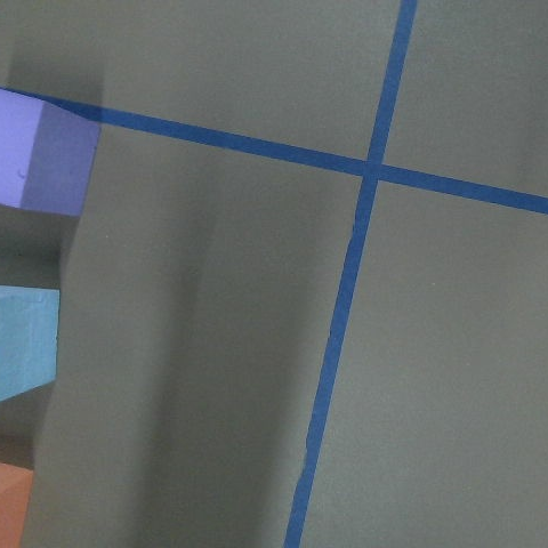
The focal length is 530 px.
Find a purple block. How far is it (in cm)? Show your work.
Location: (41, 145)
Edge pixels: (21, 208), (45, 101)
Apparent size = √((45 - 21)² + (208 - 101)²) = 110 px
Physical size ≈ 6.0 cm
Distance = focal length × physical size / apparent size = 530 × 6.0 / 110 = 28.9 cm
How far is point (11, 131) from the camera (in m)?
0.285
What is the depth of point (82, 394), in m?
0.349
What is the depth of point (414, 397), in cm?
34.2
